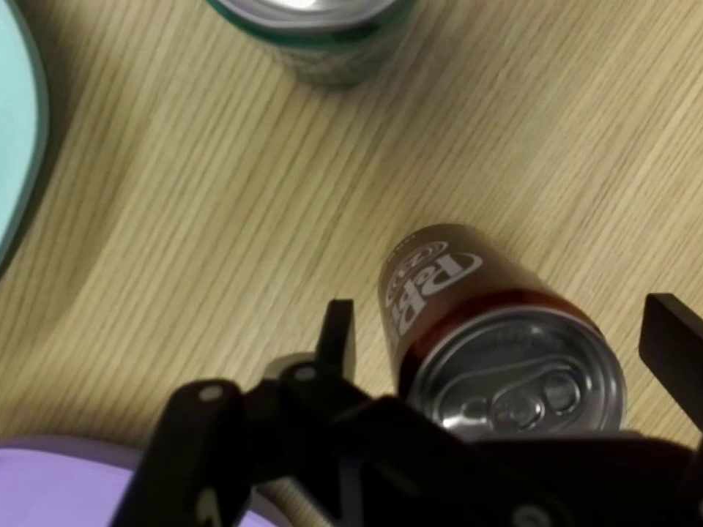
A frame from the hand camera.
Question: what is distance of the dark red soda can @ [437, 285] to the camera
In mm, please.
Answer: The dark red soda can @ [437, 285] sits about 155 mm away.

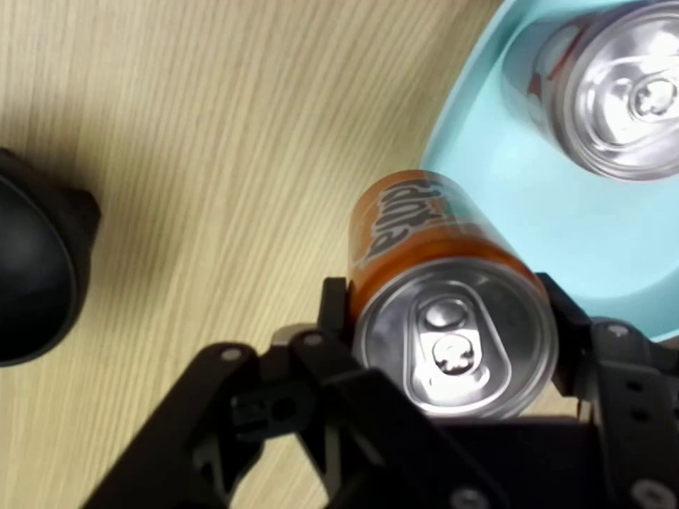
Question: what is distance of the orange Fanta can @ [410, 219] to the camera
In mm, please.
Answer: The orange Fanta can @ [410, 219] sits about 157 mm away.

